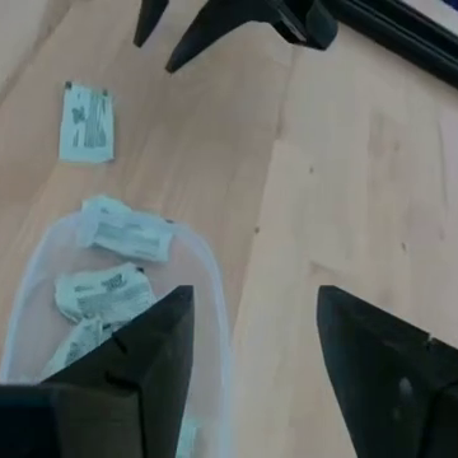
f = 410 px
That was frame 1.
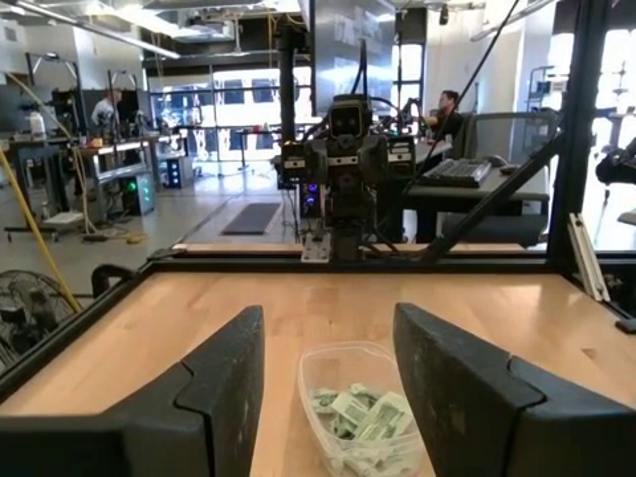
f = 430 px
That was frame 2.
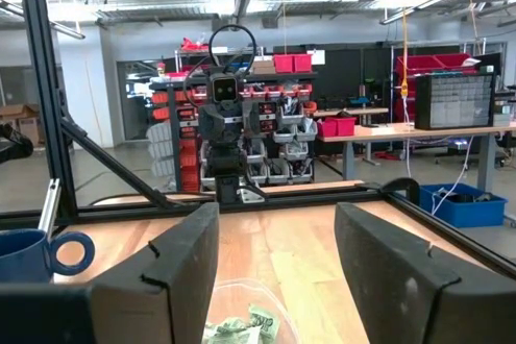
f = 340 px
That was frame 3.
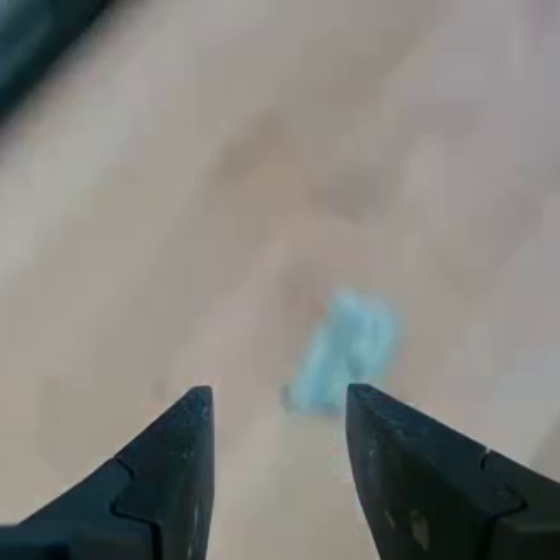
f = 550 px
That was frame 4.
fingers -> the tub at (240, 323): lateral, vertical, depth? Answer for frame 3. 1.5 centimetres left, 25.4 centimetres down, 19.6 centimetres forward.
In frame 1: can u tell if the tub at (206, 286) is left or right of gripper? Left.
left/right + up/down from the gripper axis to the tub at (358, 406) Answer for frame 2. 5.3 centimetres right, 21.1 centimetres down.
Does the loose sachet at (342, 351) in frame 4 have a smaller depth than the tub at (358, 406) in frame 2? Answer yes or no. Yes.
